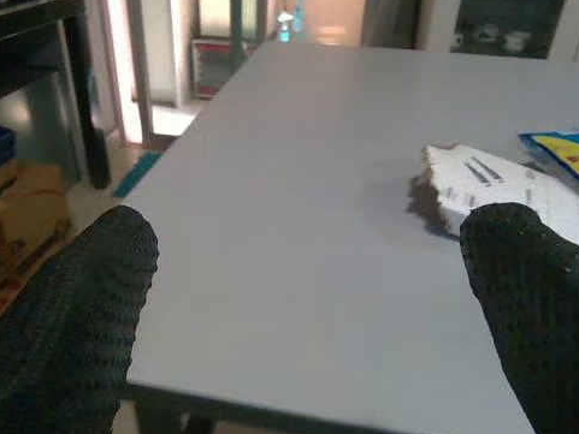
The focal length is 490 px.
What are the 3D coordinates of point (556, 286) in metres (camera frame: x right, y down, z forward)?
(0.039, 0.010, 0.073)

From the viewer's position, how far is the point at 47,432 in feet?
0.197

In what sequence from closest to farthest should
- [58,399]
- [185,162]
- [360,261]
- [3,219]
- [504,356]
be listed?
[58,399], [504,356], [360,261], [185,162], [3,219]

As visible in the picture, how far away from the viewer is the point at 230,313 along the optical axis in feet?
0.913

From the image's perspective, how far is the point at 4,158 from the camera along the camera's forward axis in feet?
3.536

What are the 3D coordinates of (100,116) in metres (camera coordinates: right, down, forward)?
(-0.634, -0.339, 1.585)

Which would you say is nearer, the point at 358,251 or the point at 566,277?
the point at 566,277

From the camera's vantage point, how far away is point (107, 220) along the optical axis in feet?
0.299

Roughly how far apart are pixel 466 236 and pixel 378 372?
16.2 centimetres

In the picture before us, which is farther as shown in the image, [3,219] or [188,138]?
[3,219]

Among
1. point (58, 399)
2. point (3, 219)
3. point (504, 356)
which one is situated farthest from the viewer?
point (3, 219)

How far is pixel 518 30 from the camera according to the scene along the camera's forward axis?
46.02 inches

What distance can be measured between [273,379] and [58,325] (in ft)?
0.625

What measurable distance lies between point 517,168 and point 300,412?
265 millimetres

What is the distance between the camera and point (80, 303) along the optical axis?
2.67 inches

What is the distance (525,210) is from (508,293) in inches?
0.63

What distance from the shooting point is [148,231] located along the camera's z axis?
0.331 feet

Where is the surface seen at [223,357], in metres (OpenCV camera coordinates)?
(-0.034, 0.072, 0.251)

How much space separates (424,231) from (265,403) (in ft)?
0.590

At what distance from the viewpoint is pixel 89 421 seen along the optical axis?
7.0 cm

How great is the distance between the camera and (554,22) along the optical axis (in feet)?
3.737

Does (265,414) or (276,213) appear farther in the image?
(276,213)

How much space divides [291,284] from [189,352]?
77mm
